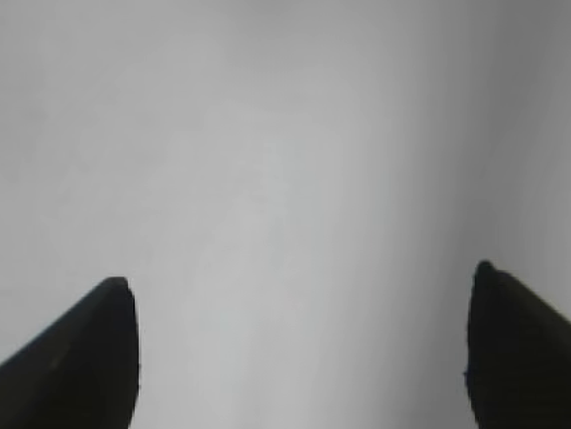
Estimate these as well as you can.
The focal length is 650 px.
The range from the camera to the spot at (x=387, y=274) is 11 in.
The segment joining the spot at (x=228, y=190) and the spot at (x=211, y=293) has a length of 2 in.
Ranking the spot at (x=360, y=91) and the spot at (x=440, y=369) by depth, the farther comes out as the spot at (x=440, y=369).
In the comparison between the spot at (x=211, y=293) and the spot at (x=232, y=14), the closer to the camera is the spot at (x=232, y=14).
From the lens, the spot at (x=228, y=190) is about 10 in away.
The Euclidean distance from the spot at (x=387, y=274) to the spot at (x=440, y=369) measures 2 in.
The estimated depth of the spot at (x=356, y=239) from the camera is 10 in.
